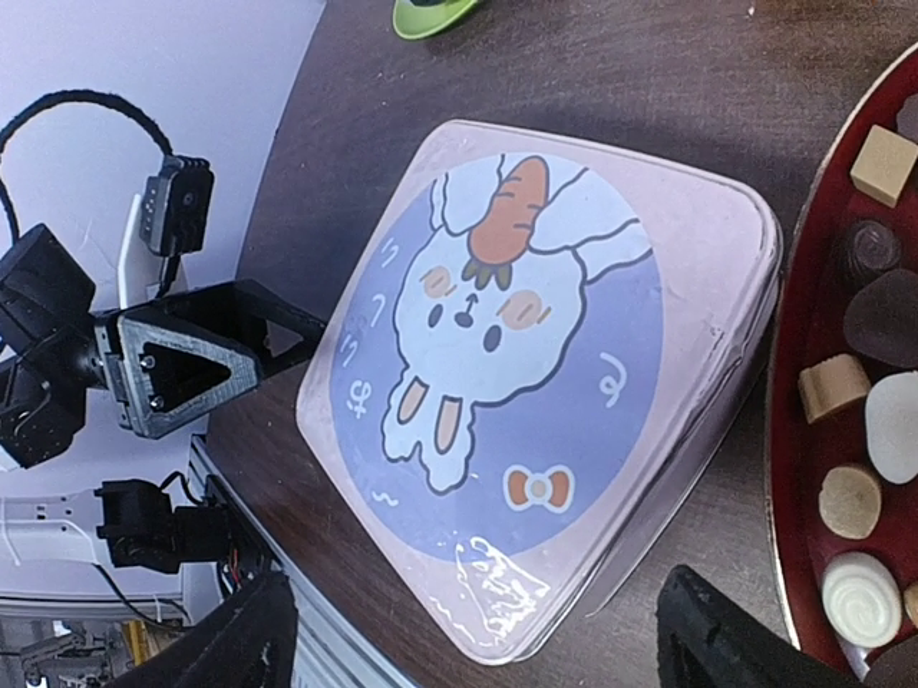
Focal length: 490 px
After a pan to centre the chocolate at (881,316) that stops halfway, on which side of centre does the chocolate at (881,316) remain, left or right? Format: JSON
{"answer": "right"}
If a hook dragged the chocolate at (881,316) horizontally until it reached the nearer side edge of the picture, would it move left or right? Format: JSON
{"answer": "right"}
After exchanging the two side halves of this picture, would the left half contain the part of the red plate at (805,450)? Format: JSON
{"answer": "yes"}
